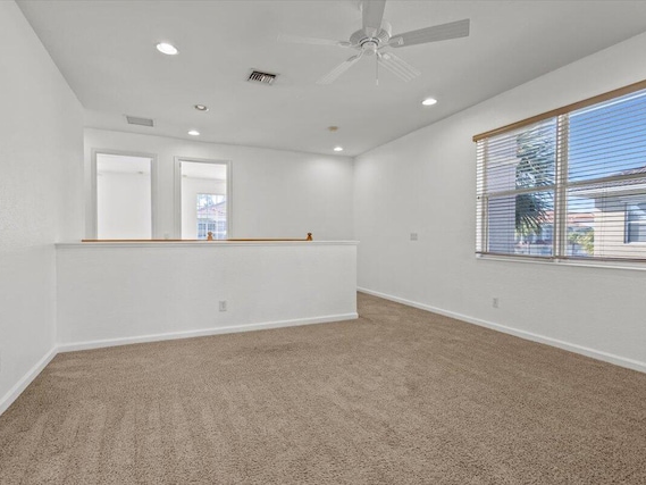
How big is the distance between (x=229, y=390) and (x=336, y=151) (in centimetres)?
514

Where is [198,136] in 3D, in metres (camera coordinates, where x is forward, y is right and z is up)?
(5.44, -2.10, 1.77)

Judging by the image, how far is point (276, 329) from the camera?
381 centimetres

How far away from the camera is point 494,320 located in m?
3.93

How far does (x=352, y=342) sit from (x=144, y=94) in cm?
368

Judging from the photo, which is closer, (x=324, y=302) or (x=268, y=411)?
(x=268, y=411)

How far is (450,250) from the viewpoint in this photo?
14.9 feet

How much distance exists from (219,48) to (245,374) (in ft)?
9.11

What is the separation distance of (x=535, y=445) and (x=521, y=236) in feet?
8.32

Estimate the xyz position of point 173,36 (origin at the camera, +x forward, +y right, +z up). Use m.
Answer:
(2.68, -1.25, 1.70)

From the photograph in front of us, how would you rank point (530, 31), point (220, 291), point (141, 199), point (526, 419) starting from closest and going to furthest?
1. point (526, 419)
2. point (530, 31)
3. point (220, 291)
4. point (141, 199)

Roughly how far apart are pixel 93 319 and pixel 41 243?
89 centimetres

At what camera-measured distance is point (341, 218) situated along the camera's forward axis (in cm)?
687

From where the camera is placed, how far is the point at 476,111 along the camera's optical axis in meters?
4.16

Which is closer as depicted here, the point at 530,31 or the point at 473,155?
the point at 530,31

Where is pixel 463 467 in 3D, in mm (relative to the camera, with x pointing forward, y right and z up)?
(1546, 654, -1048)

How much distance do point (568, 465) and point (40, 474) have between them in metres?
2.43

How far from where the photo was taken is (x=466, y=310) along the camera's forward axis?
428 cm

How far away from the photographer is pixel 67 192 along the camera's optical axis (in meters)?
3.34

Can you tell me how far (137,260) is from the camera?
10.7ft

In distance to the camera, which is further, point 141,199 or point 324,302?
point 141,199

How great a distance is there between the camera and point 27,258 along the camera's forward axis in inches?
93.3

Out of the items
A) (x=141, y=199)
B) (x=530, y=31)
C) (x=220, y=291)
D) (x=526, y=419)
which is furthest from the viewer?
(x=141, y=199)
